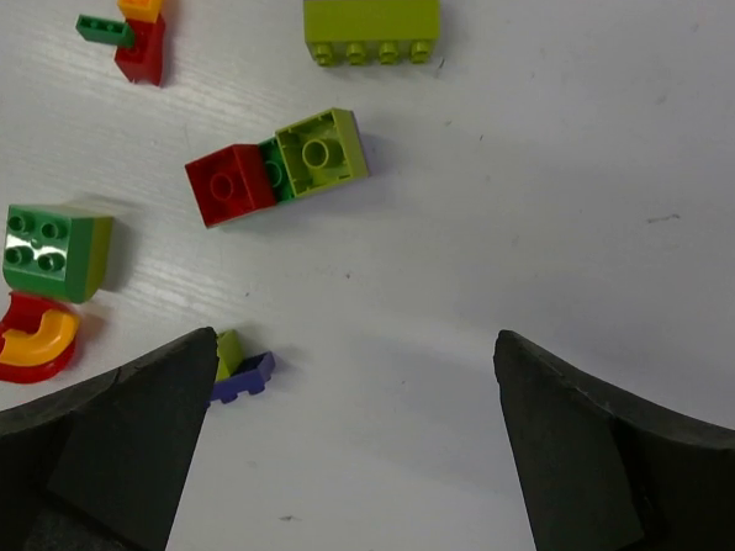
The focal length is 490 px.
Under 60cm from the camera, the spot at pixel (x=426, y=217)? Yes
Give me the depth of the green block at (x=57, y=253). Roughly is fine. Measured from the camera, the green block at (x=57, y=253) is 24cm away.
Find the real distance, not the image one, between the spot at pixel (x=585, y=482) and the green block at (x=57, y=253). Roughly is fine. Straight-line distance, the spot at pixel (x=585, y=482) to the green block at (x=57, y=253): 25cm.
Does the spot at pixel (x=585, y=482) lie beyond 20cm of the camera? No
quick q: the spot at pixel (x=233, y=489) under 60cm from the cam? Yes
